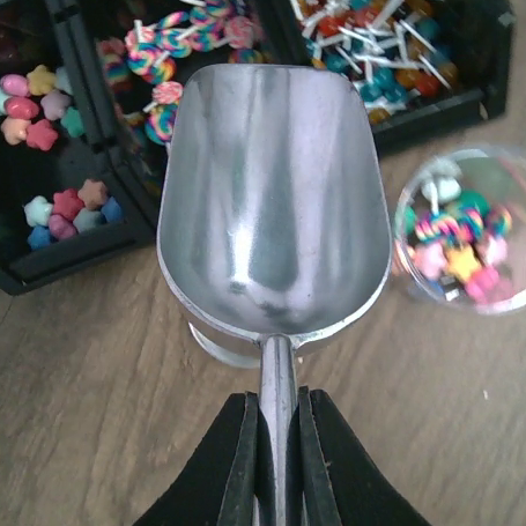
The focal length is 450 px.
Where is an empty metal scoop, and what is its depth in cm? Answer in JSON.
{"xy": [272, 202], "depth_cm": 11.7}
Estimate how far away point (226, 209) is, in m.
0.115
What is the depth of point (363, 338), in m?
0.321
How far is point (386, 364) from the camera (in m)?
0.318
